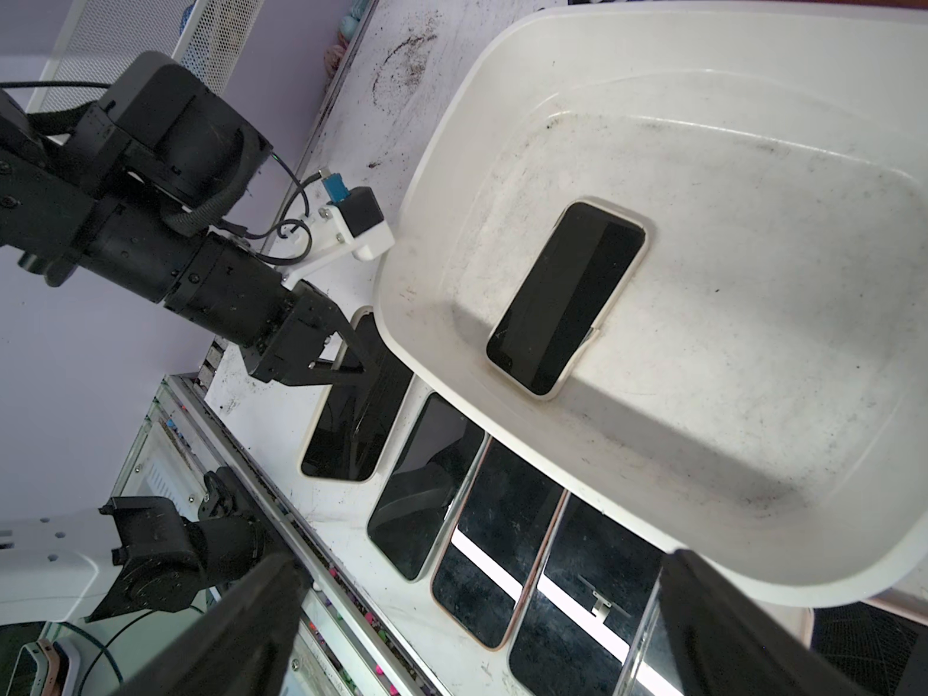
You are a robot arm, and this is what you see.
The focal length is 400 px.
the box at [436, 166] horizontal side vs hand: Left.
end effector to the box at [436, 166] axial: 311 millimetres.
